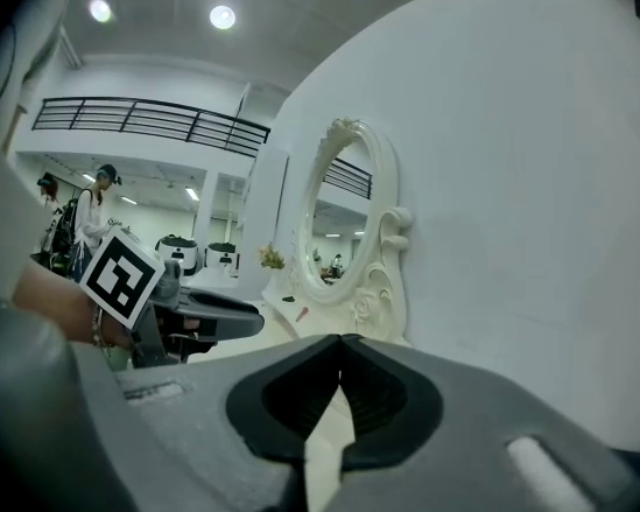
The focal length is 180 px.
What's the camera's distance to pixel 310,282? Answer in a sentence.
The z-distance from the camera to pixel 310,282 is 69.2 centimeters.
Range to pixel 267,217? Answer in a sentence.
The depth of pixel 267,217 is 135.2 centimeters.
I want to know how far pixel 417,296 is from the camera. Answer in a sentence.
The image puts pixel 417,296 at a depth of 33.4 centimeters.
